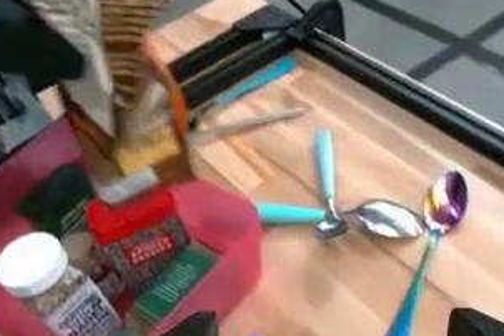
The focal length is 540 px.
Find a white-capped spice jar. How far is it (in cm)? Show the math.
Location: (35, 273)
Edge pixels: (40, 315), (79, 271)
Span in pixels = sqrt((79 - 40)^2 + (315 - 271)^2) = 59 px
Actual span ≈ 3.8 cm
Distance = focal length * actual span / span in pixels = 540 * 3.8 / 59 = 34.8 cm
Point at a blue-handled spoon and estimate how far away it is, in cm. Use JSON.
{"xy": [449, 195], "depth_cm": 45.0}
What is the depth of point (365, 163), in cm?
51.0
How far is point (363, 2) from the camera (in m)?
2.315
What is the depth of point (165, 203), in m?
0.396
